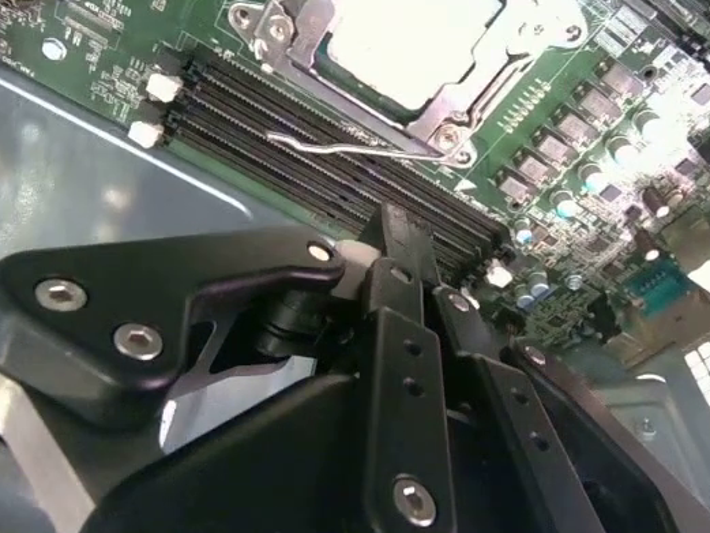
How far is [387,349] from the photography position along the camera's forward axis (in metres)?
0.091

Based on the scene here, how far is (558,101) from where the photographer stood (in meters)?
0.194

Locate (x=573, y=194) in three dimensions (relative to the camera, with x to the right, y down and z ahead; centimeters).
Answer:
(8.9, -2.9, 21.8)

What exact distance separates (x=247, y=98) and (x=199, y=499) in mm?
163

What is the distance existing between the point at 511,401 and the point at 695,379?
0.536 feet

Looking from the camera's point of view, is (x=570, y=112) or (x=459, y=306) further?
(x=570, y=112)

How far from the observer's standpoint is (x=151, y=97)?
0.186 m

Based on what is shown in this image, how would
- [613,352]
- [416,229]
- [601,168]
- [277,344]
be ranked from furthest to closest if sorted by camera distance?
[613,352] > [601,168] > [416,229] > [277,344]

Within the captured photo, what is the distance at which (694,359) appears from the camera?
0.713 feet

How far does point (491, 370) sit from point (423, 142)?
123 millimetres

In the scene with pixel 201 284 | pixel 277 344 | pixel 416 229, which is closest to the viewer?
pixel 201 284

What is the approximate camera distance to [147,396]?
0.069m

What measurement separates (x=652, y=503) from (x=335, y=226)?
0.166m

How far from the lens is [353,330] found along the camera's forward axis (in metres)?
0.116

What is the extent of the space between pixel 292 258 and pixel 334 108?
108 millimetres

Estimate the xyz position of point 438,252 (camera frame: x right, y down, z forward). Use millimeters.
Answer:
(37, -6, 238)

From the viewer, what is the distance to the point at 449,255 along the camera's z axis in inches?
9.43

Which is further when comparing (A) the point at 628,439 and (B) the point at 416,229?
(B) the point at 416,229

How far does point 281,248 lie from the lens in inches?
4.27

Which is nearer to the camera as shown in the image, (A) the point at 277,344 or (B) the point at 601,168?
(A) the point at 277,344

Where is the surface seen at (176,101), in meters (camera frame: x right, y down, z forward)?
(-0.064, -0.059, 0.192)

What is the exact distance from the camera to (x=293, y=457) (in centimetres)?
7.2

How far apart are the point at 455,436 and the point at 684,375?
0.570 ft
